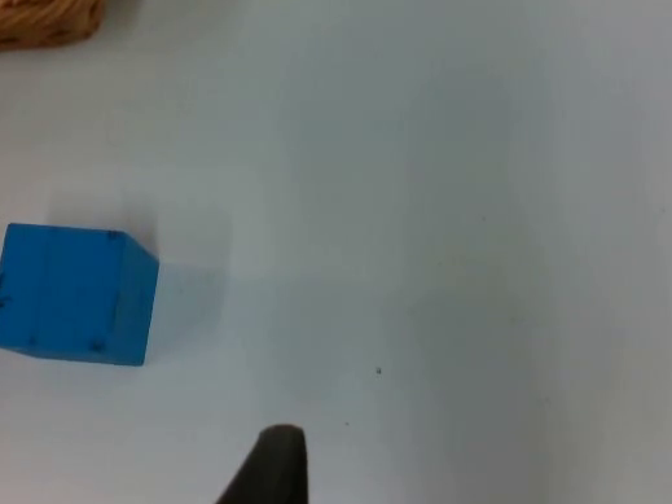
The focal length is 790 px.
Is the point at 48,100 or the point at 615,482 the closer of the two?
the point at 615,482

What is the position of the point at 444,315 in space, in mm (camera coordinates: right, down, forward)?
(48, 28, 350)

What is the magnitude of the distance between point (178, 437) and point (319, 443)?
0.06 m

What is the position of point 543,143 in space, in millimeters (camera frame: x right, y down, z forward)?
(96, -51, 369)

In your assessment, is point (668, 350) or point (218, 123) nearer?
point (668, 350)

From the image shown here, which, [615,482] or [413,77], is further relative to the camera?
[413,77]

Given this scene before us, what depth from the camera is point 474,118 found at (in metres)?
0.37

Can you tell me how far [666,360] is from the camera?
0.34m

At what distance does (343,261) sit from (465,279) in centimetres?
5.5

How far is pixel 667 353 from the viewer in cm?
34.0

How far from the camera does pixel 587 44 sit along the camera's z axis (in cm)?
38.0

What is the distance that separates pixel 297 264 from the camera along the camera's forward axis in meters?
0.36

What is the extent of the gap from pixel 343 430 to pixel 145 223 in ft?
0.43

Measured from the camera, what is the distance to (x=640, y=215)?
0.36 metres

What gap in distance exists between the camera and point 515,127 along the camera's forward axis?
1.219 feet

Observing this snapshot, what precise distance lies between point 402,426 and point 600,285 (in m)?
0.11

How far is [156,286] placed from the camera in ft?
1.18

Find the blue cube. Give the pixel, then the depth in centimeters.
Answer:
(70, 296), 31.1 centimeters
